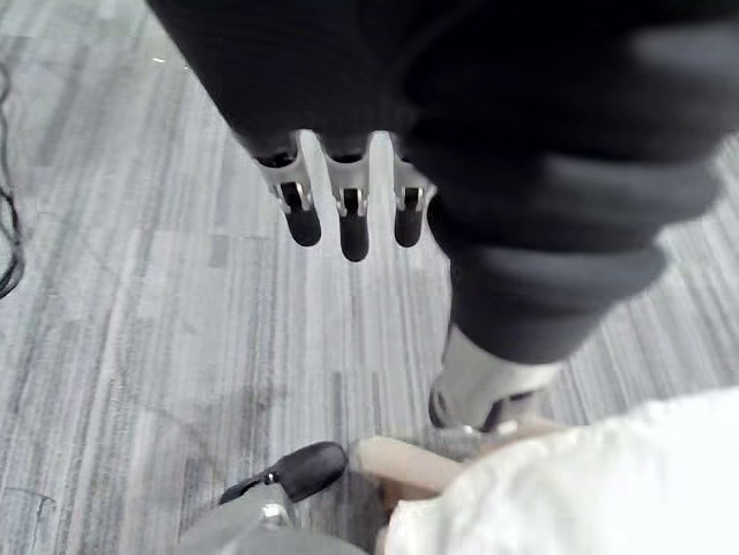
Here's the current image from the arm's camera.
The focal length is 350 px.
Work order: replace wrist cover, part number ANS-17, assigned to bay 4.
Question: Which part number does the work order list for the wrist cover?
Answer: ANS-17

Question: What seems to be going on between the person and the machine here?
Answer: A hand touching or adjusting the robot

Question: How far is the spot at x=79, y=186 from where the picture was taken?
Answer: The camera is separated from the spot at x=79, y=186 by 27.0 in.

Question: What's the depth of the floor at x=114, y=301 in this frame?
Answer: The depth of the floor at x=114, y=301 is 23.7 in.

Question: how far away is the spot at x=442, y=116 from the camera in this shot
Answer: The image puts the spot at x=442, y=116 at a depth of 2.1 in.

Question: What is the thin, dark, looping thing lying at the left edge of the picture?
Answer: A black cable or cord

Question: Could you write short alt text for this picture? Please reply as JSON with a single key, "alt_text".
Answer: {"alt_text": "Black and silver robotic fingers above a grey streaked floor, with a person's hand and white sleeve near the bottom."}

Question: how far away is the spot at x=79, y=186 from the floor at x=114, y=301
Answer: The estimated distance from the spot at x=79, y=186 to the floor at x=114, y=301 is 10.7 in.

